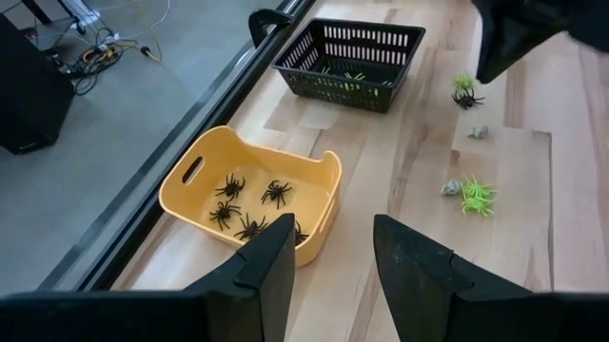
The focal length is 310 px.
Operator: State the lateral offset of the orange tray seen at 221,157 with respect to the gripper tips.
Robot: 4.0 inches left
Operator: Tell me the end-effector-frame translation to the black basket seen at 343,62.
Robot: 1.6 inches right, 2.2 inches up and 14.1 inches forward
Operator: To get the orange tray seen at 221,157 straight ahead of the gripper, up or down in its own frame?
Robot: down
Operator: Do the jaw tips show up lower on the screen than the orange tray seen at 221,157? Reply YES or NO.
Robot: YES
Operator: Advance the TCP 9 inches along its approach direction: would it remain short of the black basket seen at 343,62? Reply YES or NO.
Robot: YES
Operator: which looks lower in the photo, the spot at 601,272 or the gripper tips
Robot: the spot at 601,272
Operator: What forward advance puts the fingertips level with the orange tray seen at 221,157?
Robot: about 8.6 inches
